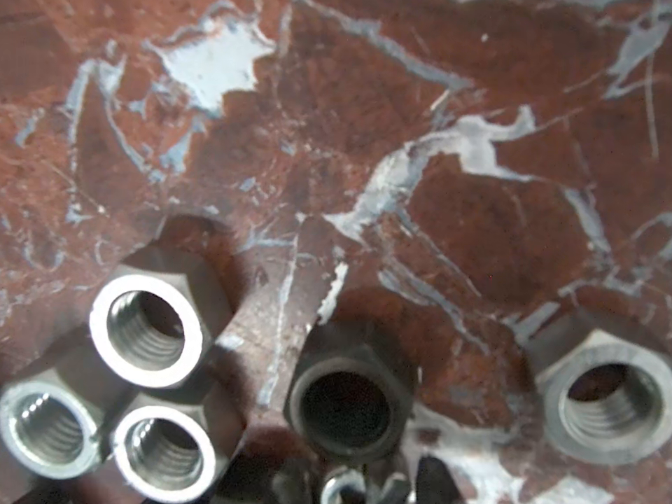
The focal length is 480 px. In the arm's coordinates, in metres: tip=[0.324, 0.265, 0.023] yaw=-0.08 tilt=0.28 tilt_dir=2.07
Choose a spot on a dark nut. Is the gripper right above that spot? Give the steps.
Dark nut: at (351, 404)
Spot straight below the gripper: (354, 473)
Error right in the picture ≈ -0.003 m
Error up in the picture ≈ 0.009 m
Picture right, in the arm's axes = (cos(yaw), sin(yaw)) = (cos(-0.08), sin(-0.08)) = (0.997, -0.080)
Picture up, in the arm's axes = (-sin(yaw), cos(yaw)) = (0.080, 0.997)
Move = error right × picture right + error up × picture up = -0.003 × (0.997, -0.080) + 0.009 × (0.080, 0.997) = (-0.002, 0.009) m
New position = tip + move = (0.324, 0.265) + (-0.002, 0.009) = (0.322, 0.274) m
Distance to move = √((-0.002)² + 0.009²) = 0.009 m
Lined up (within 0.02 m)? 0.009 < 0.02, so yes
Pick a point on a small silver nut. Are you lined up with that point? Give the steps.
Small silver nut: at (358, 502)
Spot straight below the gripper: (354, 473)
Error right in the picture ≈ 0.000 m
Error up in the picture ≈ -0.009 m
Picture right, in the arm's axes = (cos(yaw), sin(yaw)) = (cos(-0.08), sin(-0.08)) = (0.997, -0.080)
Picture up, in the arm's axes = (-sin(yaw), cos(yaw)) = (0.080, 0.997)
Move = error right × picture right + error up × picture up = 0.000 × (0.997, -0.080) + (-0.009) × (0.080, 0.997) = (-0.001, -0.009) m
New position = tip + move = (0.324, 0.265) + (-0.001, -0.009) = (0.323, 0.256) m
Distance to move = √((-0.001)² + (-0.009)²) = 0.009 m
Lined up (within 0.02 m)? 0.009 < 0.02, so yes
